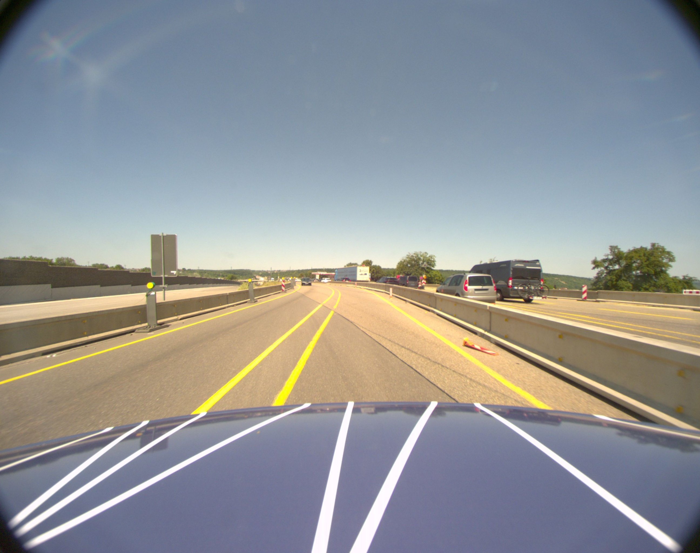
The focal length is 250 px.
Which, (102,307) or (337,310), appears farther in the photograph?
(102,307)

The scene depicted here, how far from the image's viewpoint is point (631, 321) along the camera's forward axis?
8.51 m

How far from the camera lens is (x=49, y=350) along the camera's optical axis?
5.38 meters

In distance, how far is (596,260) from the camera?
50.8m

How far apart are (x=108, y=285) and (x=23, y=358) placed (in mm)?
55012

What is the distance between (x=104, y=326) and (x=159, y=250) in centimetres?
628

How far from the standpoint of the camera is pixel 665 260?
45.1 meters

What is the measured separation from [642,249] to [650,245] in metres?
2.90

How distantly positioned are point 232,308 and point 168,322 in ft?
14.2

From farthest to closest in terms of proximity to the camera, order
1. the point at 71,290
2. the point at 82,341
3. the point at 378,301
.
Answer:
1. the point at 71,290
2. the point at 378,301
3. the point at 82,341

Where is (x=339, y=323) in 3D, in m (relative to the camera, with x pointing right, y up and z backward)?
(-0.40, -1.51, -8.44)

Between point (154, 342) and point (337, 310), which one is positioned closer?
point (154, 342)

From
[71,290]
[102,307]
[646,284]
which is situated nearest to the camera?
[102,307]

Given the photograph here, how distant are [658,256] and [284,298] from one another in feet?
212

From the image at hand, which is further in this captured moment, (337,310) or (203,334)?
(337,310)

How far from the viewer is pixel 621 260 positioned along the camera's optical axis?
4746cm

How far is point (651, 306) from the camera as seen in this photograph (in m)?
14.2

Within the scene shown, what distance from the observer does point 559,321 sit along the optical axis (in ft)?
27.9

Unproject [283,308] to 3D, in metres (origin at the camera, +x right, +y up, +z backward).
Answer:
(-3.53, -1.50, -12.75)

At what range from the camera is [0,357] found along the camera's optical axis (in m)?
4.65

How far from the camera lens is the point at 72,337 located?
5840 mm

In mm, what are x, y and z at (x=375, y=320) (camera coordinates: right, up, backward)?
(857, -1496, -8815)

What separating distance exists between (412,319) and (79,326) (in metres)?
9.36
